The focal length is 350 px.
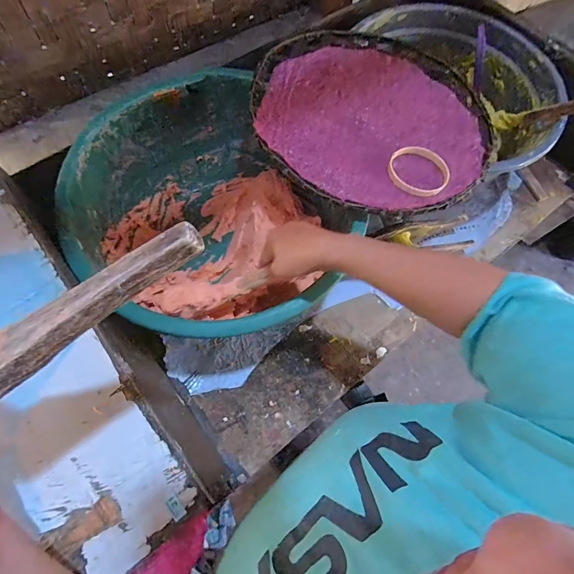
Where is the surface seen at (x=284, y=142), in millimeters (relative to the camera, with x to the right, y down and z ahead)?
(-4, -211, 519)

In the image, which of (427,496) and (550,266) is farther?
(550,266)

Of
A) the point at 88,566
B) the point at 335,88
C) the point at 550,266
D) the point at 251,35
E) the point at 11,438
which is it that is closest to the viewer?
the point at 88,566

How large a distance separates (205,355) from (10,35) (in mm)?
586

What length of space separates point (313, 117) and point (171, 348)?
451 mm

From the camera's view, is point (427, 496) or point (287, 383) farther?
point (287, 383)

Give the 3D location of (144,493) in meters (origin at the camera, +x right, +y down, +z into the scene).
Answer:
(-0.134, 0.194, 0.333)

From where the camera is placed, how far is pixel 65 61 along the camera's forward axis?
0.612 meters

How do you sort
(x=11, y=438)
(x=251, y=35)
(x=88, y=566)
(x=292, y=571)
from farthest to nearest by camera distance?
(x=251, y=35), (x=11, y=438), (x=88, y=566), (x=292, y=571)

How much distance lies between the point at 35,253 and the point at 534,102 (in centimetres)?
88.3

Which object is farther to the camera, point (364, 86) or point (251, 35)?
point (251, 35)

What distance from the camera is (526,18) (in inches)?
42.12

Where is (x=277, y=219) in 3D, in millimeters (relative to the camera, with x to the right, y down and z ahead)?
(-16, -114, 602)

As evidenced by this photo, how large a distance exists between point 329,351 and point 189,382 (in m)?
0.248

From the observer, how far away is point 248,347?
24.83 inches

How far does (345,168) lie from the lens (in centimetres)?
51.9

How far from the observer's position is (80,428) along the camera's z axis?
0.352 metres

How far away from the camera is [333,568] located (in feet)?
0.770

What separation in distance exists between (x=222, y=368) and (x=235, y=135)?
44.1cm

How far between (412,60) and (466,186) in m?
0.298

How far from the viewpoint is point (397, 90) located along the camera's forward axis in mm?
617

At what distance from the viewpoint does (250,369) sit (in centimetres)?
61.3

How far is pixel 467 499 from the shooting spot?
8.13 inches
